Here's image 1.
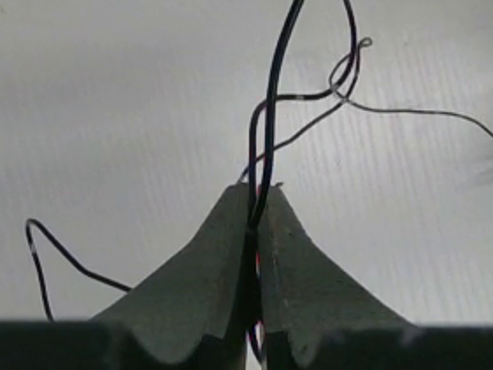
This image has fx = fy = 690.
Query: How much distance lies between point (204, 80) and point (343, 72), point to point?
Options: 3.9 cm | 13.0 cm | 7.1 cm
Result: 7.1 cm
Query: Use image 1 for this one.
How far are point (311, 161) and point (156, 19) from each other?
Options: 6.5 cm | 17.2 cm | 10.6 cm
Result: 10.6 cm
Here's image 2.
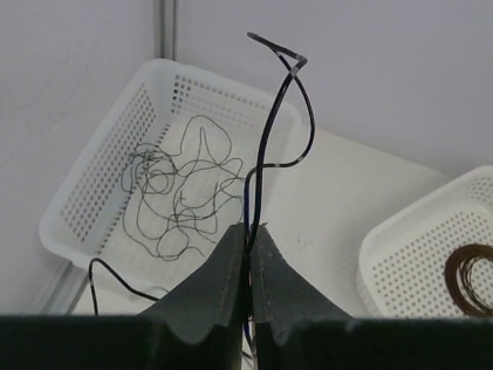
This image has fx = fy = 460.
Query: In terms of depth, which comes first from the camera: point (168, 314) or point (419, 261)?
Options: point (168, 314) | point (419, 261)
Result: point (168, 314)
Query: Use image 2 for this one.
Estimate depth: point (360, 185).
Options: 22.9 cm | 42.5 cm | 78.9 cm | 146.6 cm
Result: 78.9 cm
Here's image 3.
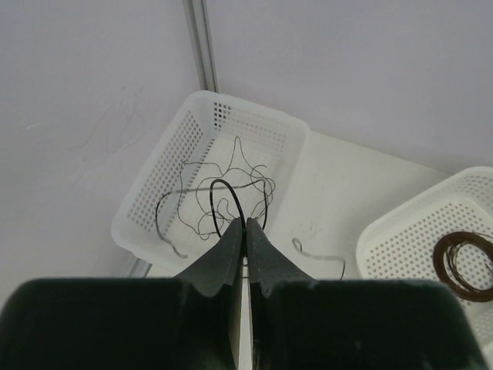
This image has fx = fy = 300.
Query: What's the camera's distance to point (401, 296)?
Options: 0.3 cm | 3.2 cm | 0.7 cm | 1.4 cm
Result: 3.2 cm
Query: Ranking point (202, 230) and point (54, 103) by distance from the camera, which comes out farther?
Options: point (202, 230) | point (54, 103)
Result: point (202, 230)
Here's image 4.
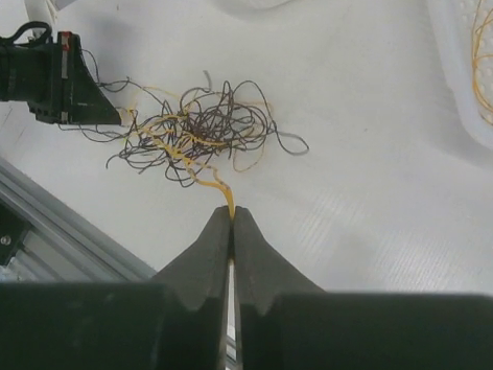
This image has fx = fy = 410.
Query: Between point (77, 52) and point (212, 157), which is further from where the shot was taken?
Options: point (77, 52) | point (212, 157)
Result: point (212, 157)
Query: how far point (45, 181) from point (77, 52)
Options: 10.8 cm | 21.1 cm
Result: 21.1 cm
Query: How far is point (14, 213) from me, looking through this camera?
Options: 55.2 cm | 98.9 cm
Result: 55.2 cm
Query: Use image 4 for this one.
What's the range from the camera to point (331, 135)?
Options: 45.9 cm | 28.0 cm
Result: 45.9 cm
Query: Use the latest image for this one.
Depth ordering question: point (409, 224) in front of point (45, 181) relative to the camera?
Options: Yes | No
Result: Yes
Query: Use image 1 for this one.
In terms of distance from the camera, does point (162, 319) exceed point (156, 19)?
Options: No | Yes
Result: No
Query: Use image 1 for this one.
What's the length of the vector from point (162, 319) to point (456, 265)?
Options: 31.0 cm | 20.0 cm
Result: 31.0 cm
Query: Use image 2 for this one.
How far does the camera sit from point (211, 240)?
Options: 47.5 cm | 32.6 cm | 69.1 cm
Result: 69.1 cm
